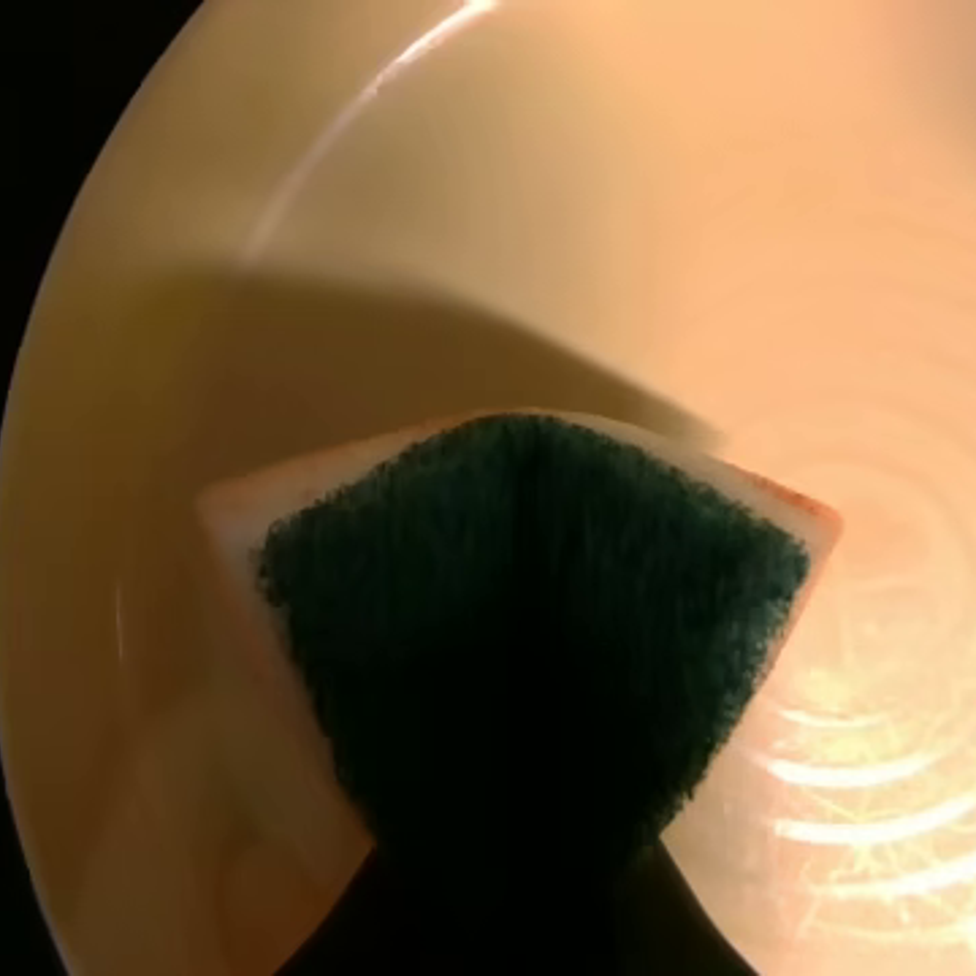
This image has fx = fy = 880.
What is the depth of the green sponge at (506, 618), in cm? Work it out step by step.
Actual size ≈ 3.9 cm
Edge pixels: (379, 851), (607, 437)
Size in the image = √((607 − 379)² + (851 − 437)²) = 473 px
Depth = focal length × actual size ÷ size in the image = 880 × 3.9 ÷ 473 = 7.3 cm
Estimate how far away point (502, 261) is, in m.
0.100
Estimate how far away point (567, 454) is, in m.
0.076
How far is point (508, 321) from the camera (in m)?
0.101
